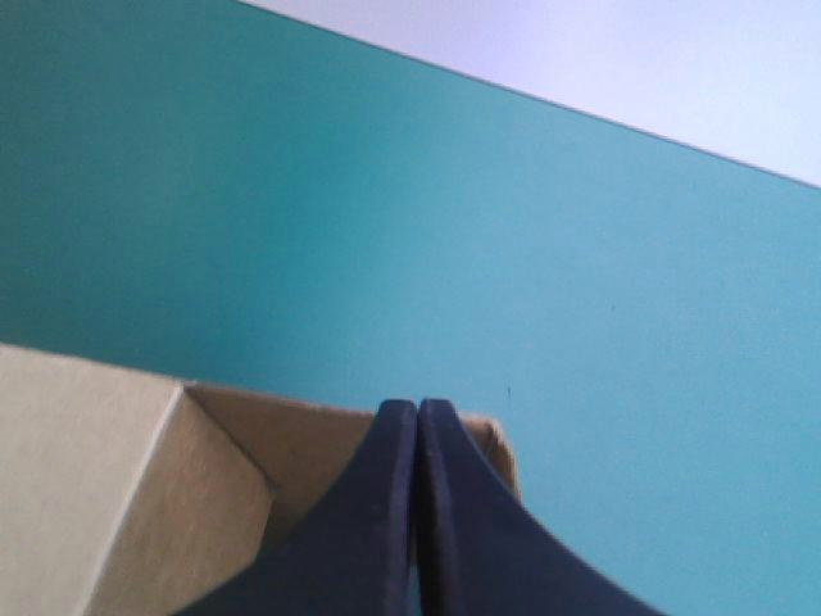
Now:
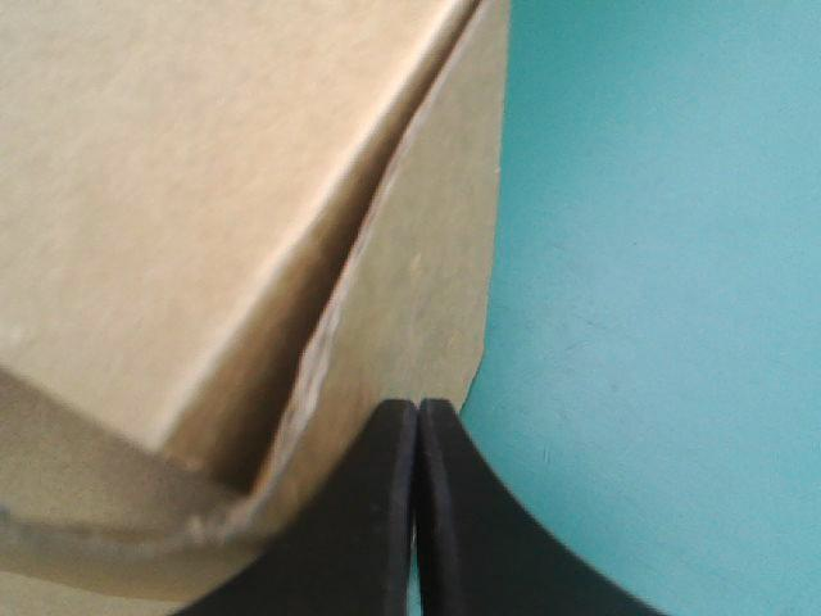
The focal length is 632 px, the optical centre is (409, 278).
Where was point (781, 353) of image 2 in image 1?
hidden
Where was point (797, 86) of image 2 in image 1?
[453, 293]
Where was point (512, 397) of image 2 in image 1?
hidden
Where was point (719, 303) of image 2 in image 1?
hidden
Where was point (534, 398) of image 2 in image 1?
hidden
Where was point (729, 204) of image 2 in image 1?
[427, 382]
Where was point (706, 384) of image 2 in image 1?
hidden
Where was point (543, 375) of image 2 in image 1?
hidden
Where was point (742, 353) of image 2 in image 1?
hidden
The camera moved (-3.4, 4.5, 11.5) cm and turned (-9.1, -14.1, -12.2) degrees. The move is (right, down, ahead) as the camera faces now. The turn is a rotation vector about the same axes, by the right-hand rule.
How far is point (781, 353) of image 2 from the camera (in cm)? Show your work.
Match in image 1: hidden, so can't triangulate
Depth by eye ≈ 24.6 cm
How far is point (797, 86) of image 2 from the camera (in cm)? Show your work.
Match in image 1: (453, 293)
Lens distortion: small
Without the rotation = (453, 293) rotated by (9.1, 14.1, 12.2) degrees = (622, 217)
Shift in x = 622 - 797 = -175 px
Pixels from centre = 622 - 409 = 213 px
Depth = (focal length × move right - pixels from centre × move ahead) / shift = (632 × (-3.4) - 213 × 11.5) / (-175) = (-2148.8 - 2449.5) / (-175) = -4598.3 / (-175) = 26.3 cm
